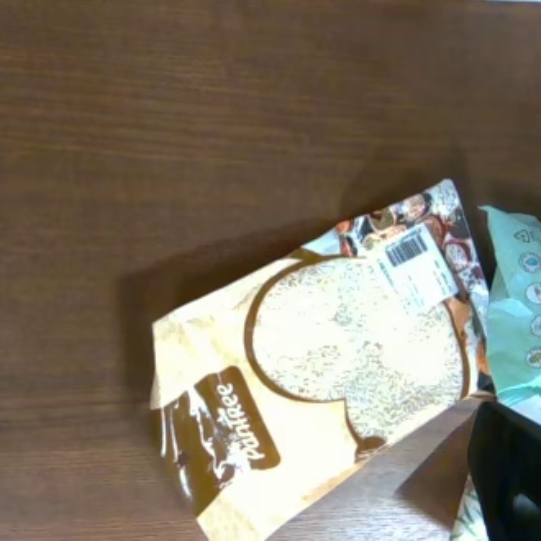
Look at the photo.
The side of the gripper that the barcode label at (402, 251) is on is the right.
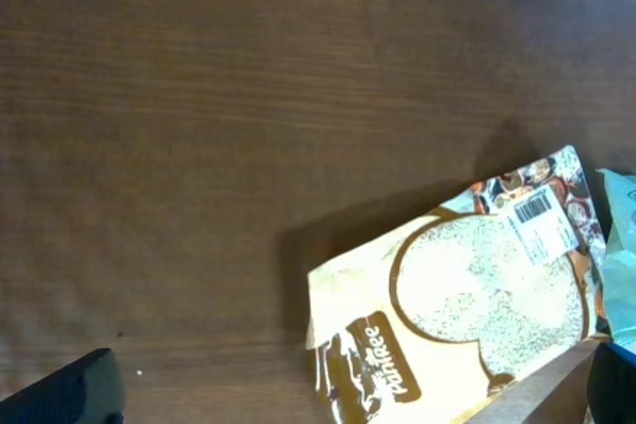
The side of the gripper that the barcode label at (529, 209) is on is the right.
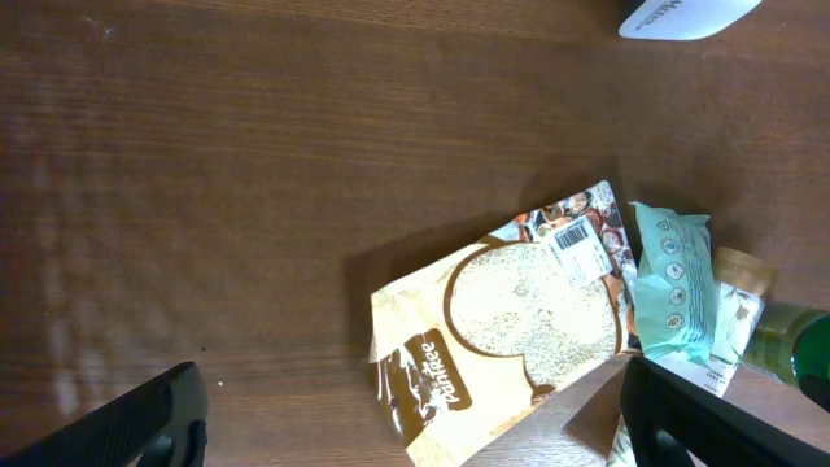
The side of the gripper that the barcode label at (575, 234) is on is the right.
